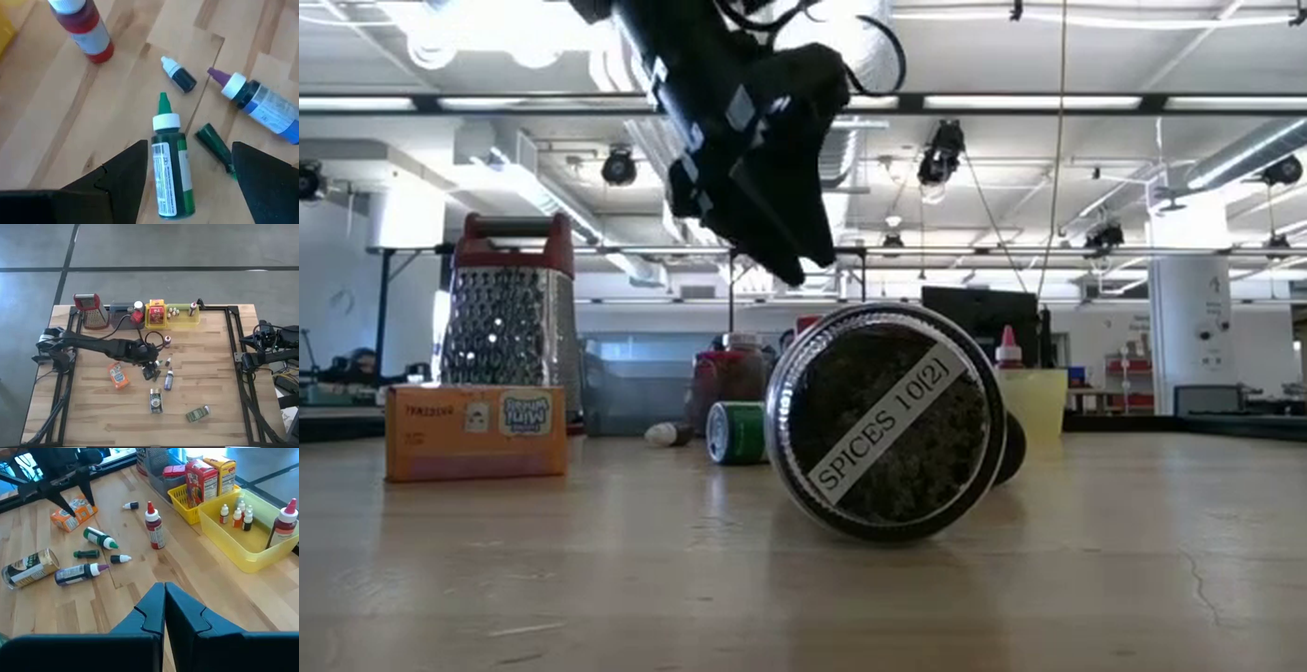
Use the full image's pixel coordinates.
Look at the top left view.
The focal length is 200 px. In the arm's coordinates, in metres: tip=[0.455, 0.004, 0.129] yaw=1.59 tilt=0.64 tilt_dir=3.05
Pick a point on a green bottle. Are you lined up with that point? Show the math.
Green bottle: pixel (171, 168)
Where the gripper would land, going straight down: (177, 159)
Offset right in the picture ≈ -0.006 m
Offset up in the picture ≈ -0.008 m
Picture right, in the arm's axes = (cos(yaw), sin(yaw)) = (cos(1.59), sin(1.59)) = (-0.019, 1.000)
Picture up, in the arm's axes = (-sin(yaw), cos(yaw)) = (-1.000, -0.019)
Move = offset right × picture right + offset up × picture up = -0.006 × (-0.019, 1.000) + (-0.008) × (-1.000, -0.019) = (0.008, -0.006) m
Goal = tip + move = (0.455, 0.004) + (0.008, -0.006) = (0.463, -0.002) m
Length of the move = √(0.008² + (-0.006)²) = 0.010 m
Lined up (within 0.02 m)? 0.010 < 0.02, so yes
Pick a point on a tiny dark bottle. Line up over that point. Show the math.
Tiny dark bottle: pixel (180, 75)
Where the gripper would land, going straight down: (177, 159)
Offset right in the picture ≈ 0.005 m
Offset up in the picture ≈ 0.089 m
Picture right, in the arm's axes = (cos(yaw), sin(yaw)) = (cos(1.59), sin(1.59)) = (-0.019, 1.000)
Picture up, in the arm's axes = (-sin(yaw), cos(yaw)) = (-1.000, -0.019)
Move = offset right × picture right + offset up × picture up = 0.005 × (-0.019, 1.000) + 0.089 × (-1.000, -0.019) = (-0.089, 0.003) m
Goal = tip + move = (0.455, 0.004) + (-0.089, 0.003) = (0.366, 0.007) m
Length of the move = √((-0.089)² + 0.003²) = 0.089 m
Lined up before the move (within 0.02 m)? 0.089 ≥ 0.02, so no
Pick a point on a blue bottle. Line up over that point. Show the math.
Blue bottle: pixel (270, 108)
Where the gripper would land, going straight down: (177, 159)
Offset right in the picture ≈ 0.092 m
Offset up in the picture ≈ 0.048 m
Picture right, in the arm's axes = (cos(yaw), sin(yaw)) = (cos(1.59), sin(1.59)) = (-0.019, 1.000)
Picture up, in the arm's axes = (-sin(yaw), cos(yaw)) = (-1.000, -0.019)
Move = offset right × picture right + offset up × picture up = 0.092 × (-0.019, 1.000) + 0.048 × (-1.000, -0.019) = (-0.050, 0.091) m
Goal = tip + move = (0.455, 0.004) + (-0.050, 0.091) = (0.405, 0.095) m
Length of the move = √((-0.050)² + 0.091²) = 0.104 m
Lined up before the move (within 0.02 m)? 0.104 ≥ 0.02, so no
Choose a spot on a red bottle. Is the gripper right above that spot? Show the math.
Red bottle: pixel (86, 28)
Where the gripper would land, going straight down: (177, 159)
Offset right in the picture ≈ -0.081 m
Offset up in the picture ≈ 0.107 m
Picture right, in the arm's axes = (cos(yaw), sin(yaw)) = (cos(1.59), sin(1.59)) = (-0.019, 1.000)
Picture up, in the arm's axes = (-sin(yaw), cos(yaw)) = (-1.000, -0.019)
Move = offset right × picture right + offset up × picture up = -0.081 × (-0.019, 1.000) + 0.107 × (-1.000, -0.019) = (-0.105, -0.083) m
Goal = tip + move = (0.455, 0.004) + (-0.105, -0.083) = (0.350, -0.079) m
Length of the move = √((-0.105)² + (-0.083)²) = 0.134 m
Lined up (within 0.02 m)? 0.134 ≥ 0.02, so no
